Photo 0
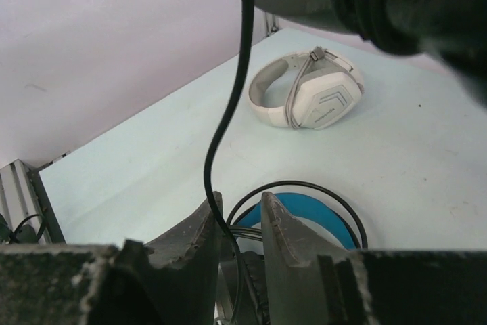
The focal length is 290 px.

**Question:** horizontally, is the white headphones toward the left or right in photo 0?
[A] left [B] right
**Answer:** B

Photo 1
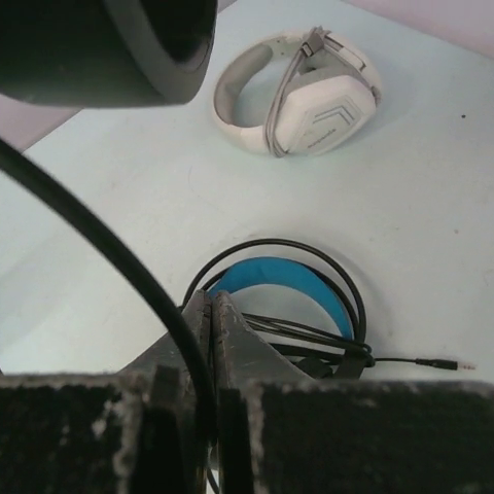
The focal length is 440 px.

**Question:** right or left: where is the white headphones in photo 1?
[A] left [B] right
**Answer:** B

